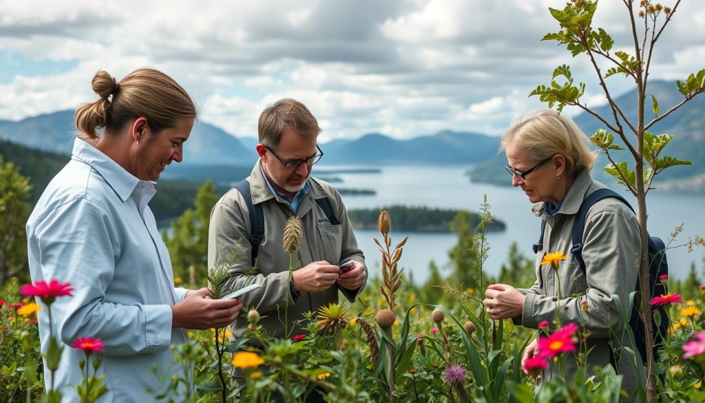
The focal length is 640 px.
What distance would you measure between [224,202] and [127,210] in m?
0.98

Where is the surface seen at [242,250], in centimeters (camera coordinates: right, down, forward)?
(-57, 25, 331)

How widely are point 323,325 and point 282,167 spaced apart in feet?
3.21

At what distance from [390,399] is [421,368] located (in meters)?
0.40

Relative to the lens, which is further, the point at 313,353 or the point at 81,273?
the point at 313,353

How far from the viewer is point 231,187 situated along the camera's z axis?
3.66 meters

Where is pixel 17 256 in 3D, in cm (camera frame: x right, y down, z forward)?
(-1691, 278, 3219)

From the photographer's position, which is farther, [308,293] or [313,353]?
[308,293]

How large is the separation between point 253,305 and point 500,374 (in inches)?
50.1

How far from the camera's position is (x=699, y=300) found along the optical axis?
7.52 metres

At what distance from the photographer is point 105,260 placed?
2254 millimetres

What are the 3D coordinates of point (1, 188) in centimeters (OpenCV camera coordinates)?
(-1613, -60, 2931)

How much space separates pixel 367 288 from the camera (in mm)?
13234

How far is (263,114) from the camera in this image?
360cm

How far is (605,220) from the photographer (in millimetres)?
2902

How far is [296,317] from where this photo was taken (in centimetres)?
353

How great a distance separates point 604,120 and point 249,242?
188 cm

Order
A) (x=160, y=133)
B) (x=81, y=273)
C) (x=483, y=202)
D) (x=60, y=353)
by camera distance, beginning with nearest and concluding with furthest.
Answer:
(x=60, y=353) < (x=81, y=273) < (x=160, y=133) < (x=483, y=202)

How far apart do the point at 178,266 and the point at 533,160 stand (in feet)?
111

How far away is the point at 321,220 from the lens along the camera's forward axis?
367cm

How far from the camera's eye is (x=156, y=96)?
8.53 ft

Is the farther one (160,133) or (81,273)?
(160,133)

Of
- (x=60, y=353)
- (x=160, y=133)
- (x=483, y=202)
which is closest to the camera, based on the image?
(x=60, y=353)
